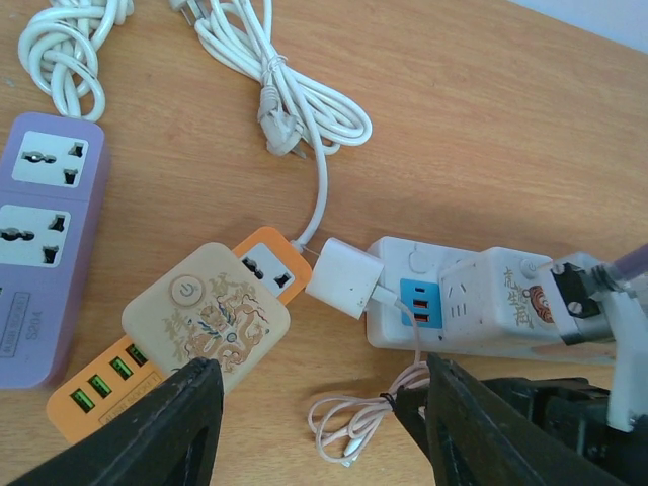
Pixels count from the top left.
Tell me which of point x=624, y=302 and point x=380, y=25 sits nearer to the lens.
Point x=624, y=302
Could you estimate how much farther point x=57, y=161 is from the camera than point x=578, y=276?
5.1 cm
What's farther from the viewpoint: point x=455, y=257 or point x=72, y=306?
Point x=455, y=257
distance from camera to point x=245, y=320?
17.6 cm
